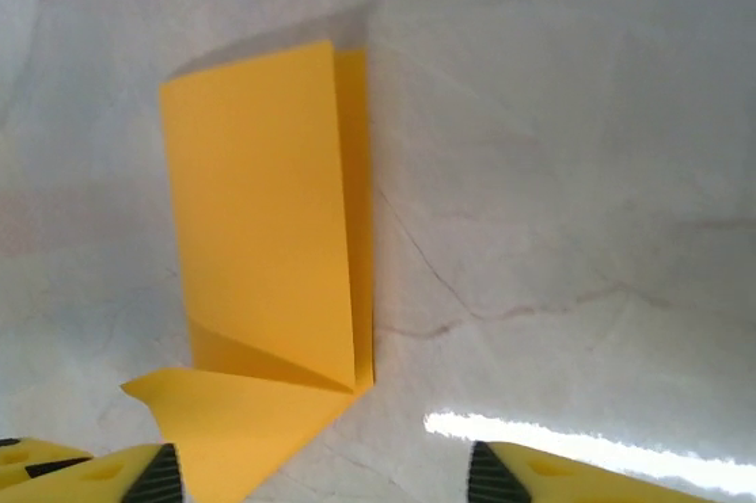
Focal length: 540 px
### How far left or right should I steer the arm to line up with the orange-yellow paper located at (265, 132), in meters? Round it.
left: 0.02

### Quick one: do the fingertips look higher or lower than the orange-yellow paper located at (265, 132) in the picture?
lower

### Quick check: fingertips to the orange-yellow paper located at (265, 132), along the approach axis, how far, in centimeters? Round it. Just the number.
10

